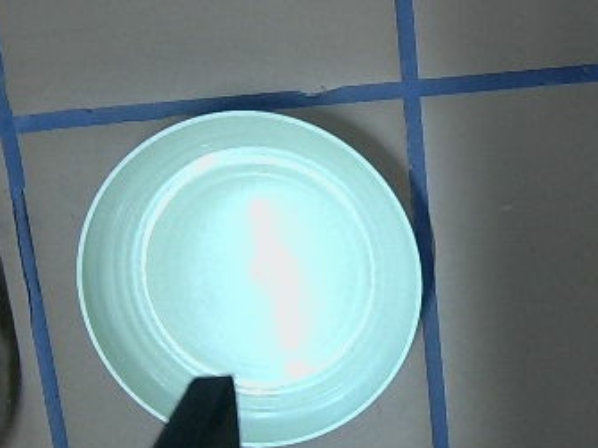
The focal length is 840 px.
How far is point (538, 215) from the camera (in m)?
0.482
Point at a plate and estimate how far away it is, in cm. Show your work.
Position in the image: (247, 248)
Endpoints: (84, 222), (414, 328)
Apparent span = √((414 - 84)² + (328 - 222)²) = 347 px
Actual span ≈ 19.4 cm
Distance = focal length · actual span / apparent span = 840 · 19.4 / 347 = 47.0 cm
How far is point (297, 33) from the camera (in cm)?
46.6
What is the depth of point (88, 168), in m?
0.484
